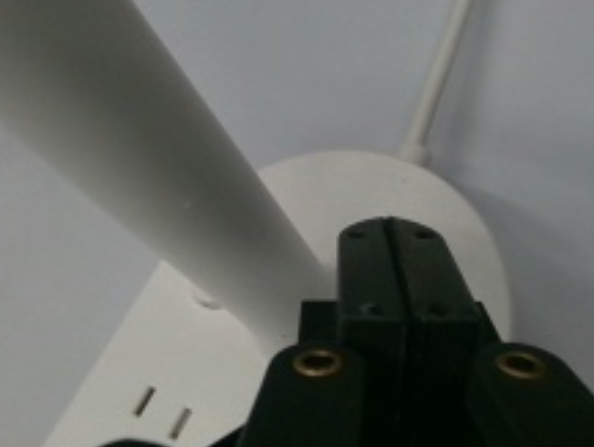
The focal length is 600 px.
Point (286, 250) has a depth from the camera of 90 millimetres.
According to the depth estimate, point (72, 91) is 68 millimetres from the camera.
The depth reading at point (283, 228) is 89 millimetres.
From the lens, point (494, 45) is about 201 millimetres away.
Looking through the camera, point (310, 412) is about 61 millimetres away.
